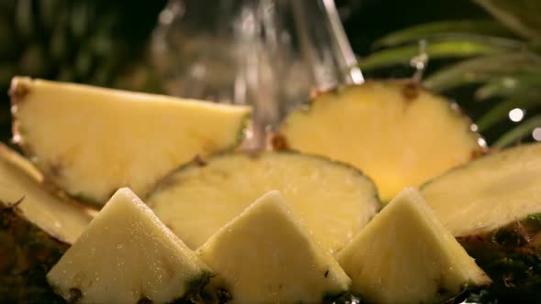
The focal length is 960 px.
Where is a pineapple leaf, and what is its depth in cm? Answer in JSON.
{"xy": [441, 49], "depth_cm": 65.8}
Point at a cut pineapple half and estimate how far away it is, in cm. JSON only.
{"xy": [115, 134], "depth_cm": 46.1}
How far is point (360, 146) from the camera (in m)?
0.48
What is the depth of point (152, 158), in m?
0.46
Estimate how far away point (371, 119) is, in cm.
48.1
